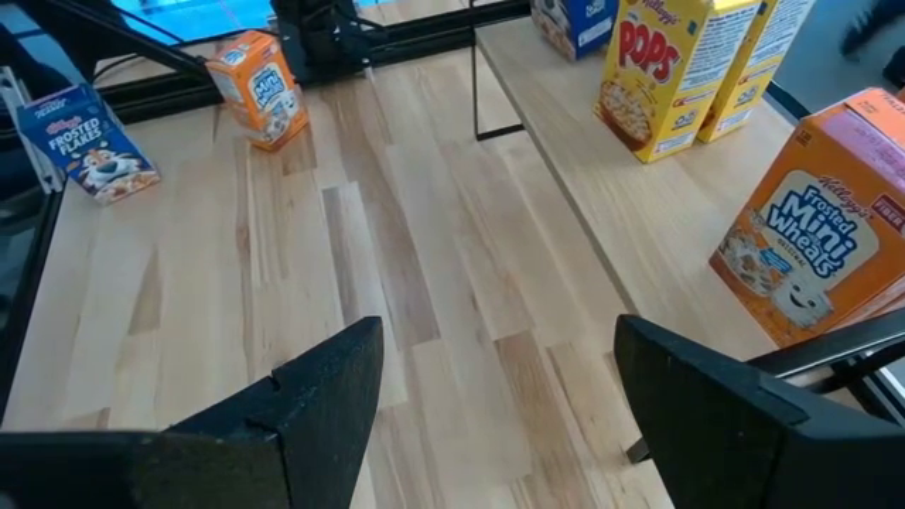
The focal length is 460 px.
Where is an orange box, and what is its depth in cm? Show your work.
Pixel: (249, 69)
Edge pixels: (234, 41), (288, 138)
Apparent span = sqrt((288 - 234)**2 + (138 - 41)**2) = 111 px
Actual span ~ 12.6 cm
Depth = focal length * actual span / apparent span = 460 * 12.6 / 111 = 52.2 cm
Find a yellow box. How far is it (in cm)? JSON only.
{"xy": [676, 36], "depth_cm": 27.7}
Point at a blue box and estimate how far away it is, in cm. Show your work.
Pixel: (71, 125)
Edge pixels: (59, 167), (118, 121)
Apparent span = sqrt((118 - 59)**2 + (167 - 121)**2) = 75 px
Actual span ~ 8.1 cm
Depth = focal length * actual span / apparent span = 460 * 8.1 / 75 = 49.7 cm
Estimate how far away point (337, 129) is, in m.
0.615
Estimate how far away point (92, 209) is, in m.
0.557
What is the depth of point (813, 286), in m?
0.226
